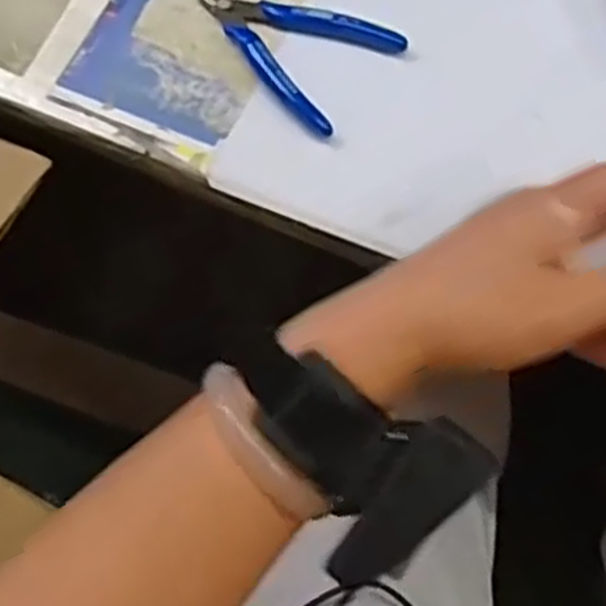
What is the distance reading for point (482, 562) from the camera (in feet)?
1.986

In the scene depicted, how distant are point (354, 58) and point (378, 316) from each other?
0.219m

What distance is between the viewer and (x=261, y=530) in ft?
1.109

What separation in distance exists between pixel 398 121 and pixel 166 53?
5.53 inches

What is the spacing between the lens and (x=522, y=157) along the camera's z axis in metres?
0.479

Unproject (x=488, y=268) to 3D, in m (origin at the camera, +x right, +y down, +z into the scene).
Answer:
(0.068, -0.014, 0.322)

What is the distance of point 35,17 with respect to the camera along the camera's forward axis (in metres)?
0.501

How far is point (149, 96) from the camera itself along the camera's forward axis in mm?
482

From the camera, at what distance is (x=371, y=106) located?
18.86 inches

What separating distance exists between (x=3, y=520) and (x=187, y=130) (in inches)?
8.50

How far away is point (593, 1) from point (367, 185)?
0.587 feet

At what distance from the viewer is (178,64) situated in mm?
488

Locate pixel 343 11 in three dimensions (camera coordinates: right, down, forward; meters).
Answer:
(0.024, -0.173, 0.496)

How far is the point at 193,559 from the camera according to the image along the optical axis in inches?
13.10

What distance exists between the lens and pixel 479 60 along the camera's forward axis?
494 mm

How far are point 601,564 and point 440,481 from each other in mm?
768

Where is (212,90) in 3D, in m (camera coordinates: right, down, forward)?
(-0.052, -0.122, 0.482)
